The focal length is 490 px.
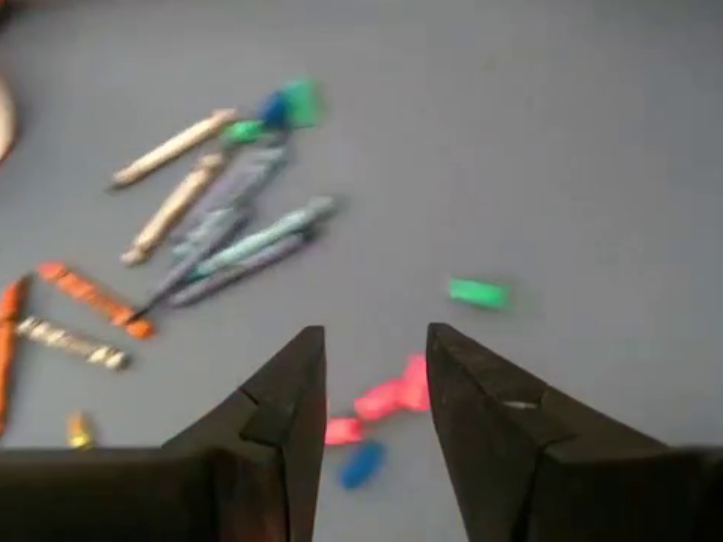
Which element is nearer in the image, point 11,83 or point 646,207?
point 646,207

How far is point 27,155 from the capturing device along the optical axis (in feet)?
1.01

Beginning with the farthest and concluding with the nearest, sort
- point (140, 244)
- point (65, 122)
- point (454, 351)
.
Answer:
1. point (65, 122)
2. point (140, 244)
3. point (454, 351)

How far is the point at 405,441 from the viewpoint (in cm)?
22.8

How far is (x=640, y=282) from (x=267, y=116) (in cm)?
19.4

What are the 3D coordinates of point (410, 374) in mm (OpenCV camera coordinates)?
(22, 47, 228)

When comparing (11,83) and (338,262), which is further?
(11,83)

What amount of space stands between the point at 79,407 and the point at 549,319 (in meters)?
0.26

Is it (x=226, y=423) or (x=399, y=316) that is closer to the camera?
(x=226, y=423)

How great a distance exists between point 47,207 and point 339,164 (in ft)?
0.64

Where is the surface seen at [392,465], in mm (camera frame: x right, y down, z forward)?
(14, 90, 228)

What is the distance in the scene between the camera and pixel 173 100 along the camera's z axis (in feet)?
0.94

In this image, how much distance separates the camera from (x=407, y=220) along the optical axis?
9.52 inches

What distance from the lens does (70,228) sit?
0.959 ft

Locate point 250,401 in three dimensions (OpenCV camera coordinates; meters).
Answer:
(-0.016, 0.019, 0.070)

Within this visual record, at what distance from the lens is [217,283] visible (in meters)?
0.26

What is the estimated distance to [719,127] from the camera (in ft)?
0.70

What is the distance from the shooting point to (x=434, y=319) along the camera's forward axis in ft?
0.76

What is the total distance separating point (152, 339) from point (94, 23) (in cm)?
21.5

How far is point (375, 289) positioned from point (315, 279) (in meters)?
0.03

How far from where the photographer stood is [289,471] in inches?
2.57

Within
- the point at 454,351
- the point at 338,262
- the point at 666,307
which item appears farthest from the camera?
the point at 338,262

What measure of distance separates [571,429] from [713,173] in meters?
0.20
